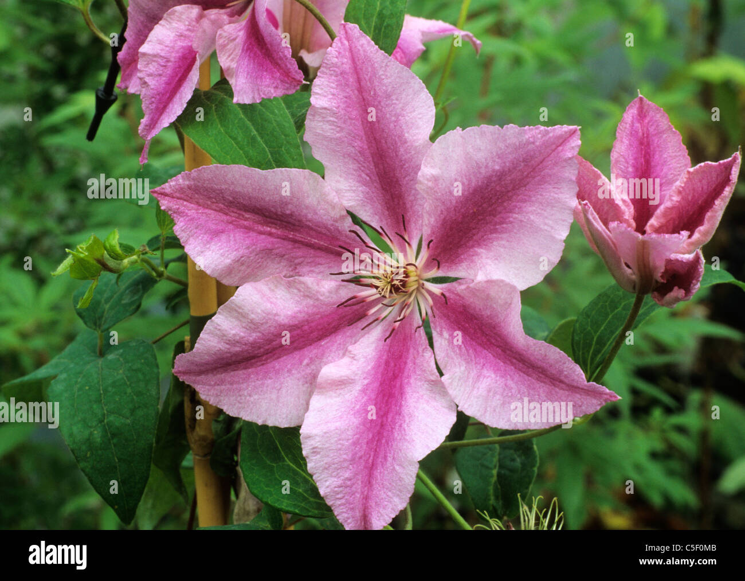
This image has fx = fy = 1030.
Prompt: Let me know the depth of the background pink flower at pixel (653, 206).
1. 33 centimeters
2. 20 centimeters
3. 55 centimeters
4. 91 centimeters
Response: 1

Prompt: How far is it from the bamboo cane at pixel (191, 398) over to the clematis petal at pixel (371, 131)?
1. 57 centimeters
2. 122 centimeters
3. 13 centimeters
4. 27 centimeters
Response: 3

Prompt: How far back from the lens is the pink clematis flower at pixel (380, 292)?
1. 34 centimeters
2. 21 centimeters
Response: 1

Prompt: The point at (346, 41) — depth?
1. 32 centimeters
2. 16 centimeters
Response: 1

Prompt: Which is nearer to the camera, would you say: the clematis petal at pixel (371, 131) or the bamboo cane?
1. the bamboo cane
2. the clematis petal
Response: 2

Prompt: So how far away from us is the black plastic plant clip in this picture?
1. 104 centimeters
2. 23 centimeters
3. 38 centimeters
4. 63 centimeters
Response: 3

